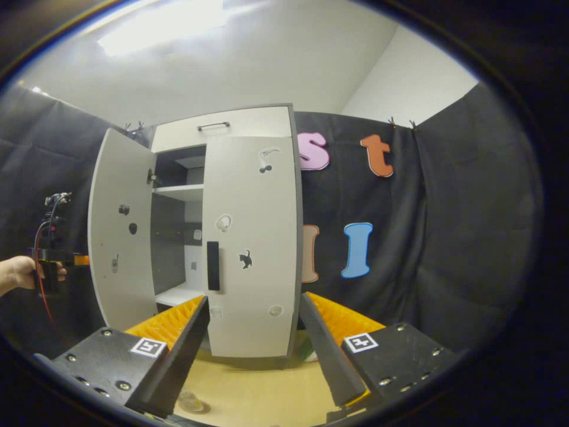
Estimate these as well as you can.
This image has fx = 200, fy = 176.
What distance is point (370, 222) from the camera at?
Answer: 88.1 centimetres
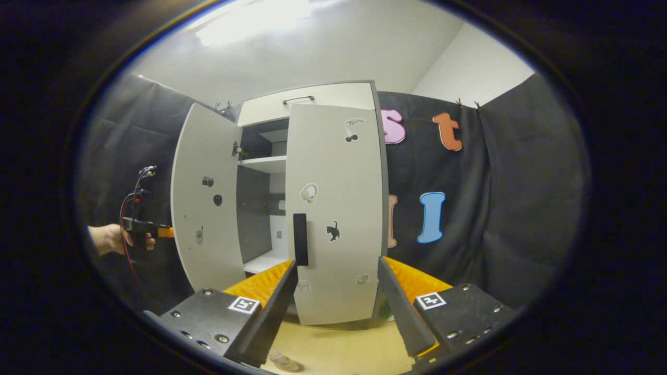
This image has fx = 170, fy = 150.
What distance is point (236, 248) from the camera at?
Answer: 48.4 centimetres
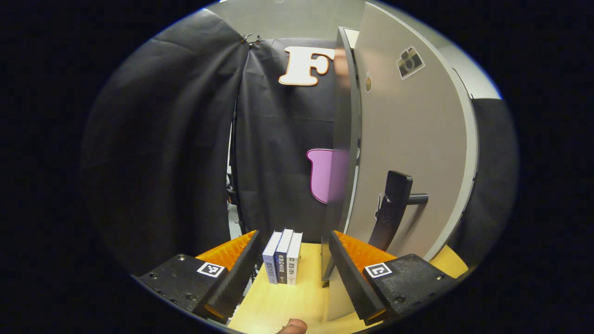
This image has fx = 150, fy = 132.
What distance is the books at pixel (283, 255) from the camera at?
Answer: 38.7 centimetres
